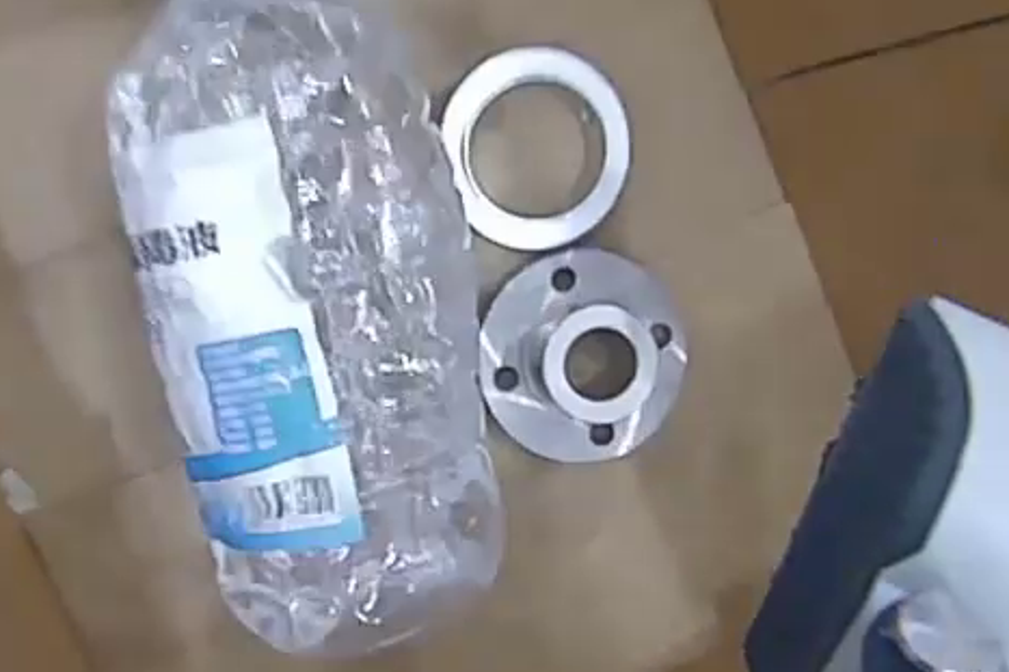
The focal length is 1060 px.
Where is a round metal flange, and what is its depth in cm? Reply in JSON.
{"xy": [567, 307], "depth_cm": 27.4}
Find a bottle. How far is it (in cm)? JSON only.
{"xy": [279, 165], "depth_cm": 20.7}
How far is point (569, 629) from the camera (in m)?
0.29
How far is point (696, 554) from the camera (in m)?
0.29
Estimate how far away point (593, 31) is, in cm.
27.9
